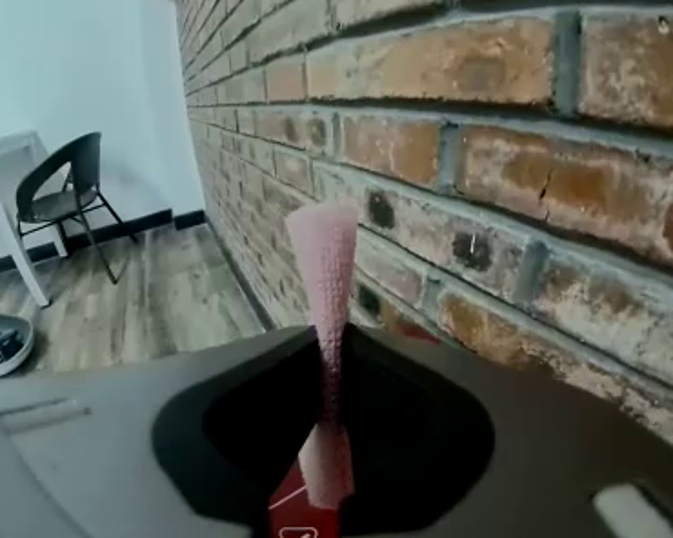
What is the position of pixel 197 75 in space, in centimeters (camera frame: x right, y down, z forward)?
(-50.0, -64.8, 73.1)

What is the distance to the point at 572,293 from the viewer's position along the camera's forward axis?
0.127 metres

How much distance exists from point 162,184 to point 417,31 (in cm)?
170.9

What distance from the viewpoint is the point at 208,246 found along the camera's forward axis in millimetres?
1375

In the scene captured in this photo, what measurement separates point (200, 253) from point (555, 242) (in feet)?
4.735

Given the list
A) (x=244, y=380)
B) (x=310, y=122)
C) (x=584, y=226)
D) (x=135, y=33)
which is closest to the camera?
(x=244, y=380)

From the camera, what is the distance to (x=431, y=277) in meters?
0.214

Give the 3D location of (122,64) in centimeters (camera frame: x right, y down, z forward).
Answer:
(-116.6, -100.2, 95.3)

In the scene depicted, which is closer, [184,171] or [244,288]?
[244,288]

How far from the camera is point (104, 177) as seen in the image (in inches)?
48.73

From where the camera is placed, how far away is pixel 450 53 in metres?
0.119

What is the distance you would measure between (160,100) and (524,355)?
173.7 cm

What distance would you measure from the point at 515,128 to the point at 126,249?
1.800 meters

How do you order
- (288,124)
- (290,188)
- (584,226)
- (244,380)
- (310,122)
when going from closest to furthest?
1. (244,380)
2. (584,226)
3. (310,122)
4. (288,124)
5. (290,188)

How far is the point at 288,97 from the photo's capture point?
284mm

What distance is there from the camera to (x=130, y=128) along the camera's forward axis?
1.156 m

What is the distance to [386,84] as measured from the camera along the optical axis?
6.52 inches

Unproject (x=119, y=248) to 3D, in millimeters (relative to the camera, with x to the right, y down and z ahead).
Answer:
(-1270, -55, 1377)

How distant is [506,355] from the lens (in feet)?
0.598

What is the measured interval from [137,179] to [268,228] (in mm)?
1355

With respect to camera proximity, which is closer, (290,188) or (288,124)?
(288,124)

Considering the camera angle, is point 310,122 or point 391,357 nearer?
point 391,357

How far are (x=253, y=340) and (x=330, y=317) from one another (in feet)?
0.095
